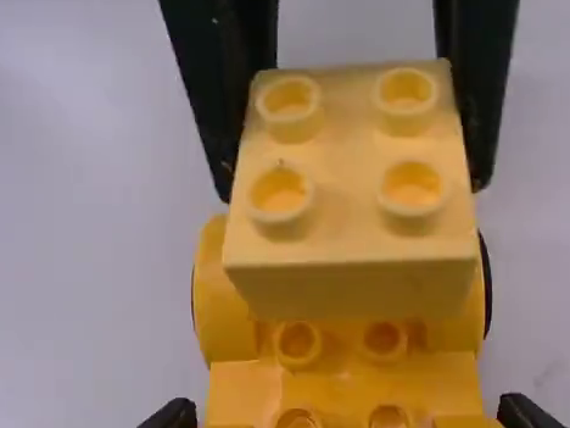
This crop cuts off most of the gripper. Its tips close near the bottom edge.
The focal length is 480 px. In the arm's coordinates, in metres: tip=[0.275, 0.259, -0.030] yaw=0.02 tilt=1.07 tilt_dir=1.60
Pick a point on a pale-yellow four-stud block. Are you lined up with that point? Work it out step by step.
Pale-yellow four-stud block: at (348, 285)
Going straight down, the gripper lands at: (350, 423)
Error right in the picture: about 0.001 m
Error up in the picture: about 0.007 m
Picture right, in the arm's axes = (cos(yaw), sin(yaw)) = (cos(0.02), sin(0.02)) = (1.000, 0.020)
Picture up, in the arm's axes = (-sin(yaw), cos(yaw)) = (-0.020, 1.000)
Move = error right * picture right + error up * picture up = 0.001 * (1.000, 0.020) + 0.007 * (-0.020, 1.000) = (0.001, 0.007) m
Goal = tip + move = (0.275, 0.259) + (0.001, 0.007) = (0.276, 0.266) m
Distance to move = sqrt(0.001^2 + 0.007^2) = 0.007 m
Lined up (within 0.02 m)? 0.007 < 0.02, so yes
